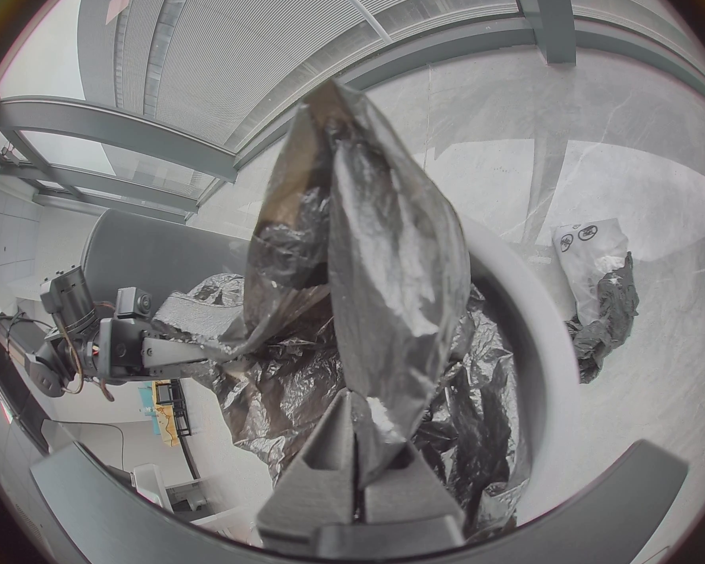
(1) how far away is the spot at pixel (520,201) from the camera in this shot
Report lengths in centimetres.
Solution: 22.8 cm
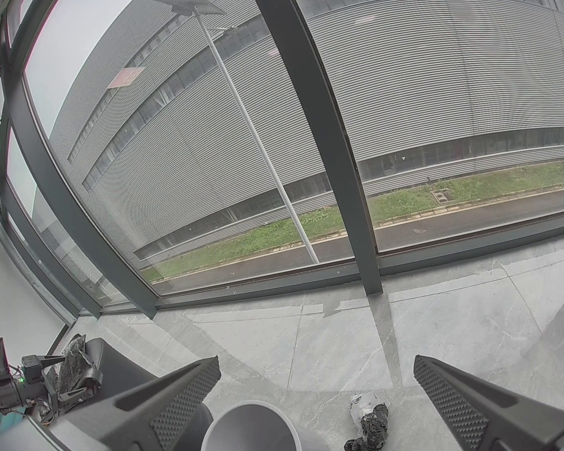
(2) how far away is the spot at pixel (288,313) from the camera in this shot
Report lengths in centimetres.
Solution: 79.7 cm
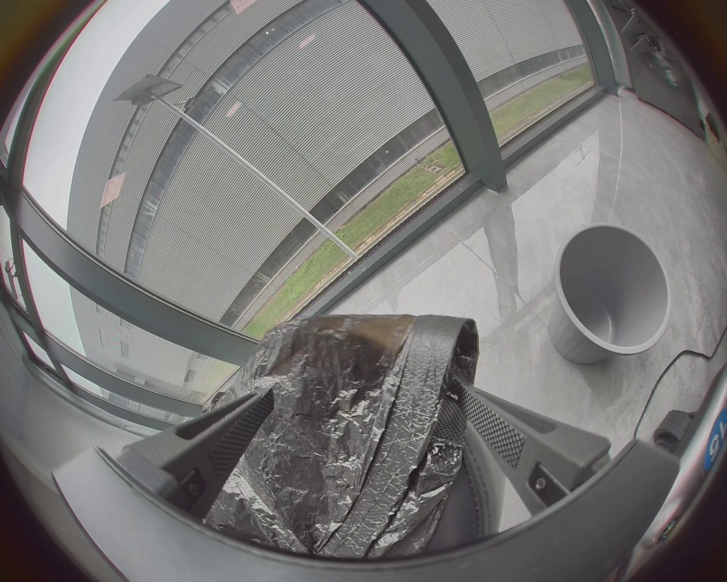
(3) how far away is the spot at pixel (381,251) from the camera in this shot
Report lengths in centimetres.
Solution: 83.0 cm
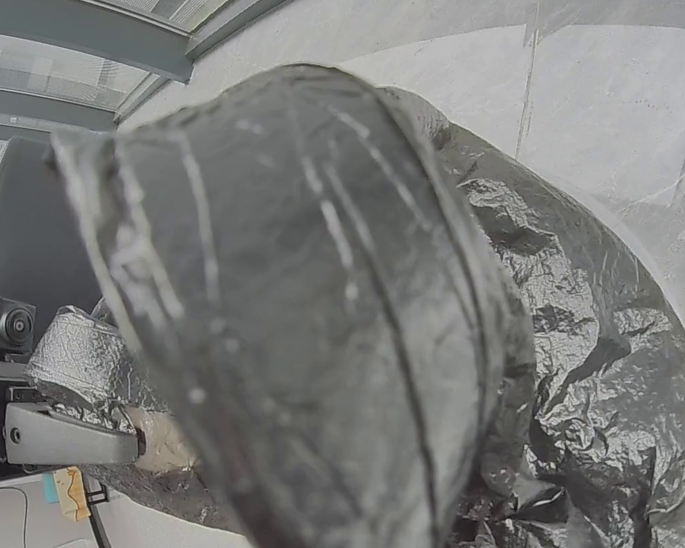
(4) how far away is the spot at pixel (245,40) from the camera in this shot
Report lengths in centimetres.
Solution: 85.1 cm
